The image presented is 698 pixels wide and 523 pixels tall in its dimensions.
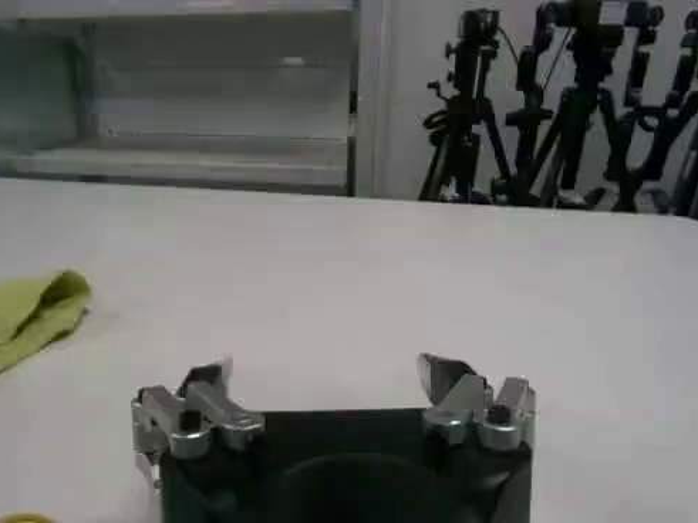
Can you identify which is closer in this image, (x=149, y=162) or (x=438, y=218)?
(x=438, y=218)

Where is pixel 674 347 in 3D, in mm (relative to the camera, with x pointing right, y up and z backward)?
(213, -57, -320)

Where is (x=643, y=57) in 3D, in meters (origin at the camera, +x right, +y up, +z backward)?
(0.696, 0.483, -1.164)

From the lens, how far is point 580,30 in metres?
1.064

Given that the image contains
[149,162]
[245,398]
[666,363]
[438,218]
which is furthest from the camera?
[149,162]

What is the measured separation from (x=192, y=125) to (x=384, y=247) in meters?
1.184

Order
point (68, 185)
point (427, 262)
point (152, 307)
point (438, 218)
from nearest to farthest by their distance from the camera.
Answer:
1. point (152, 307)
2. point (427, 262)
3. point (438, 218)
4. point (68, 185)

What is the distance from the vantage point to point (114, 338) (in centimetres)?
30.4

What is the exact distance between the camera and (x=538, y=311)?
1.175 ft

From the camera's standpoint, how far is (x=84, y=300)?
33.5cm

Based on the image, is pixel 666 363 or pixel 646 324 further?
pixel 646 324

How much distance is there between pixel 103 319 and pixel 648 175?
135.5 cm

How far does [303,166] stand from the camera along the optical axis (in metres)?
1.081

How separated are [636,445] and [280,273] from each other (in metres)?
0.278

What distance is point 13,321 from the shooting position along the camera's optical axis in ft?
1.021

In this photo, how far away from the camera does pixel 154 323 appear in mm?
326

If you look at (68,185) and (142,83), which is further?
(142,83)

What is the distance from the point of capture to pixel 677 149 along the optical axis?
1.257m

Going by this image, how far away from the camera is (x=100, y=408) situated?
0.241 meters

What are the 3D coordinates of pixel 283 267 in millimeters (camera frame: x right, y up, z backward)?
(-59, -6, -421)

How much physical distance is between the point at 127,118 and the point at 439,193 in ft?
3.383

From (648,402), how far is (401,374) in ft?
0.441

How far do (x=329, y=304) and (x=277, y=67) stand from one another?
1.173 meters
